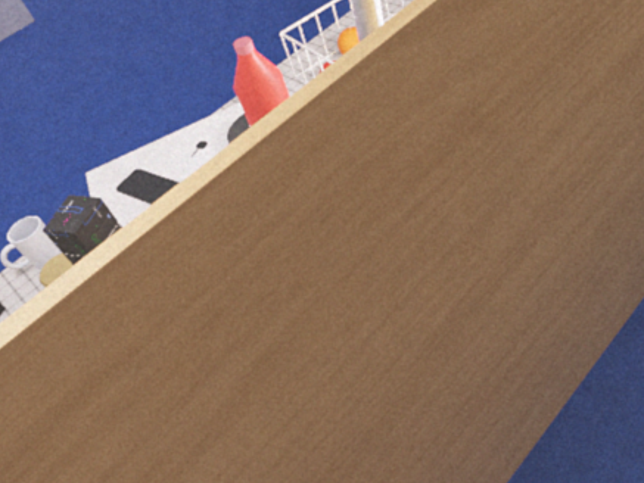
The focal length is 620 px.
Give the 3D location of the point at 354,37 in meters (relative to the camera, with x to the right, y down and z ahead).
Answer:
(0.076, -0.476, 1.420)

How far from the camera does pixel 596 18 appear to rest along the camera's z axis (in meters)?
0.783

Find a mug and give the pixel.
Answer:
[31,246]

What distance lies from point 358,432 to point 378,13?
22.73 inches

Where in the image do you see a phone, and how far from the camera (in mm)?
(145, 186), 1338 mm

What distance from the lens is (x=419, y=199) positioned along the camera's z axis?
2.223 ft

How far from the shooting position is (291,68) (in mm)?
1516

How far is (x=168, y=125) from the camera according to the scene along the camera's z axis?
284.6 centimetres

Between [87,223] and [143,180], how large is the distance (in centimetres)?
31.9

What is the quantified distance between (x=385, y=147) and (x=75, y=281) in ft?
1.003

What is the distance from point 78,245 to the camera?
41.54 inches

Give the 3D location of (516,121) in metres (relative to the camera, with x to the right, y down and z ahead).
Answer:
(0.242, -0.149, 0.755)

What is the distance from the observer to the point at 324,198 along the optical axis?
1.855 ft

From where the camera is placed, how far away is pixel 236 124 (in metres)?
1.381

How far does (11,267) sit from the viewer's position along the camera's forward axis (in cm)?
123.8
